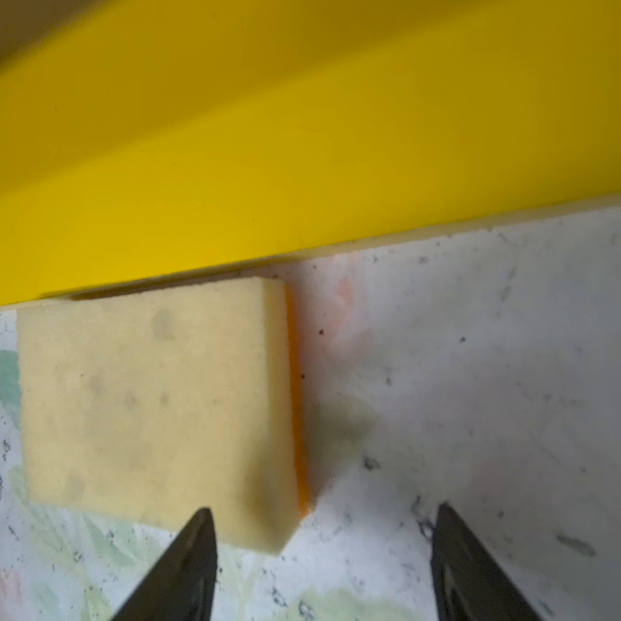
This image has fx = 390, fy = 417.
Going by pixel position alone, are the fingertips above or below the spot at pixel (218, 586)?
Above
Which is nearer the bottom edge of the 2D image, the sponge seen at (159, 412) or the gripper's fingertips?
The gripper's fingertips
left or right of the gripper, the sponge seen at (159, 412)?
Left
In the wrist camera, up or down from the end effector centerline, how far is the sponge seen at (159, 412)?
0.7 cm up
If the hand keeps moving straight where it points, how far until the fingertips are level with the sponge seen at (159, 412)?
About 3.2 cm
